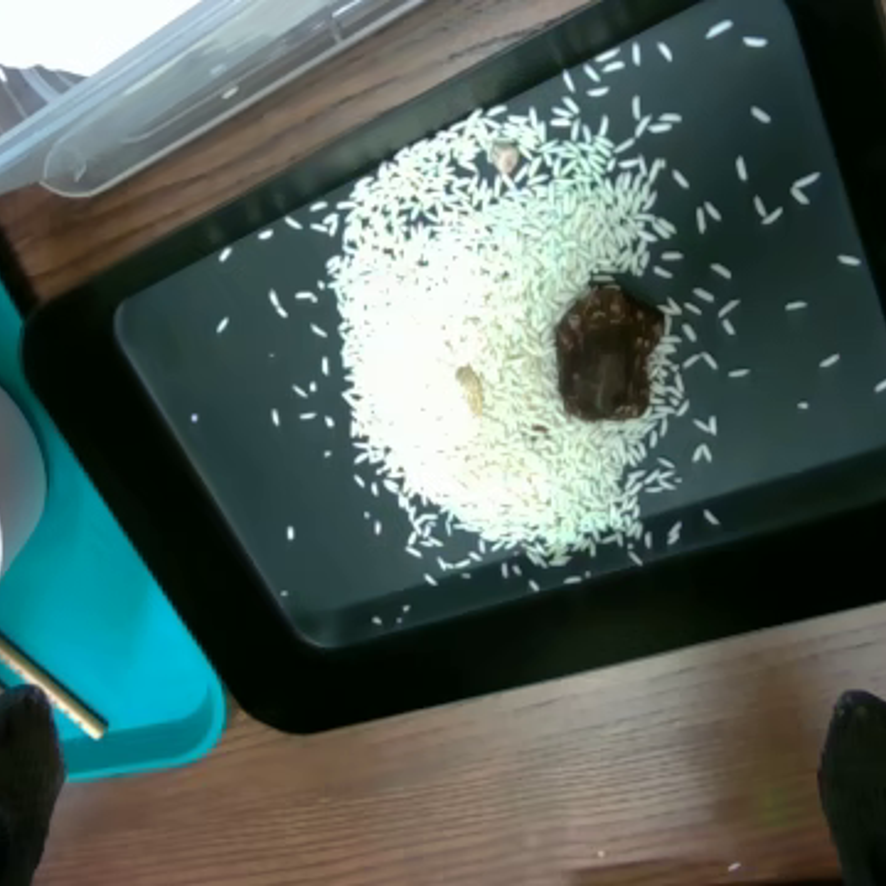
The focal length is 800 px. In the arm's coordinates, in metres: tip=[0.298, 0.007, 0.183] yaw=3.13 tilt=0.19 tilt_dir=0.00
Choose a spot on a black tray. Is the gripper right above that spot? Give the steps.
Black tray: pixel (850, 490)
Going straight down, the gripper lands at: (549, 314)
Gap right in the picture ≈ 0.104 m
Gap up in the picture ≈ -0.055 m
Picture right, in the arm's axes = (cos(yaw), sin(yaw)) = (cos(3.13), sin(3.13)) = (-1.000, 0.012)
Picture up, in the arm's axes = (-sin(yaw), cos(yaw)) = (-0.012, -1.000)
Move = gap right * picture right + gap up * picture up = 0.104 * (-1.000, 0.012) + (-0.055) * (-0.012, -1.000) = (-0.103, 0.056) m
Goal = tip + move = (0.298, 0.007) + (-0.103, 0.056) = (0.195, 0.063) m
Distance to move = sqrt((-0.103)^2 + 0.056^2) = 0.117 m
Lined up (within 0.02 m)? 0.117 >= 0.02, so no
